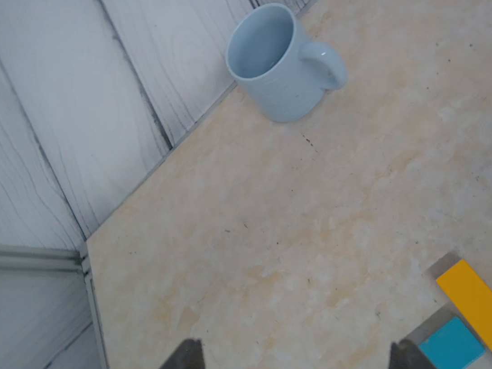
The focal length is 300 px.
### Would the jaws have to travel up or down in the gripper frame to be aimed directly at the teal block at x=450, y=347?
down

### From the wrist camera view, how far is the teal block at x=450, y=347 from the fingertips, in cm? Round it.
21 cm

